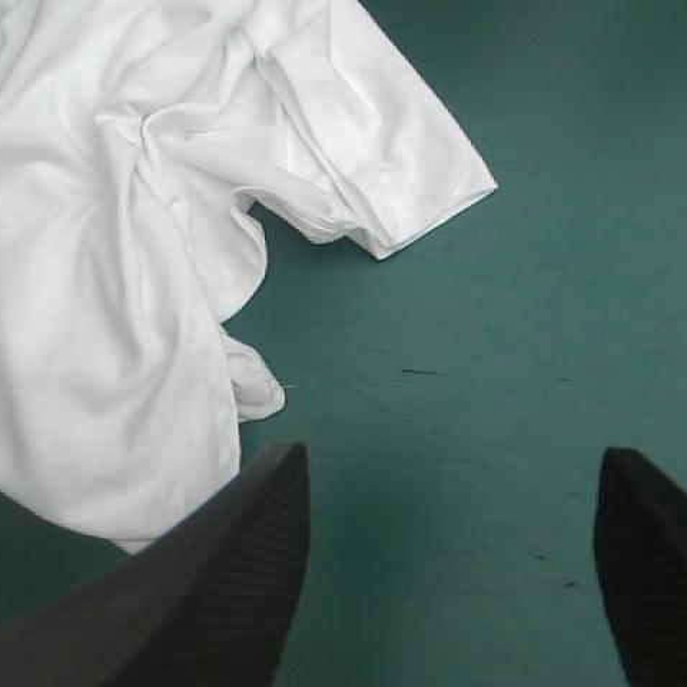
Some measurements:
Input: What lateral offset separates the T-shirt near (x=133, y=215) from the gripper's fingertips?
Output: Left: 5.8in
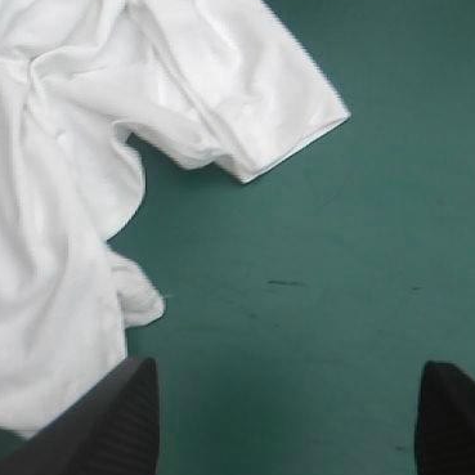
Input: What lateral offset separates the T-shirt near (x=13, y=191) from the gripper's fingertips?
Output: Left: 5.4in
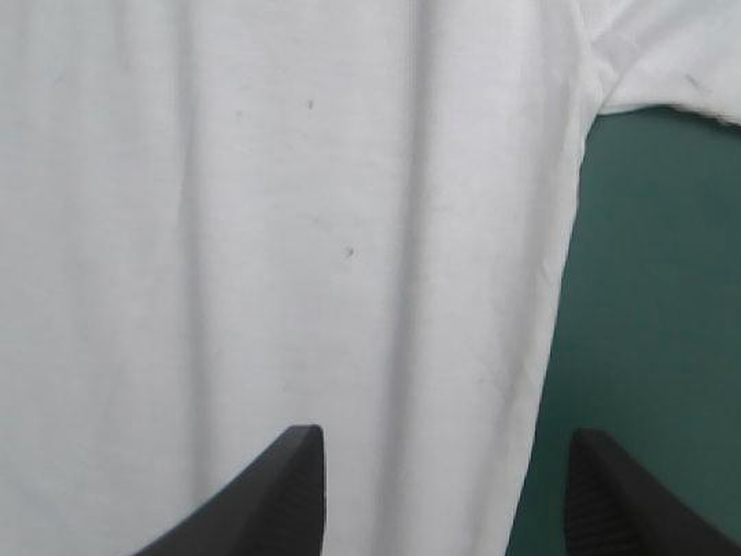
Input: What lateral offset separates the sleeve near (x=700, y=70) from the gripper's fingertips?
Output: Right: 3.5in
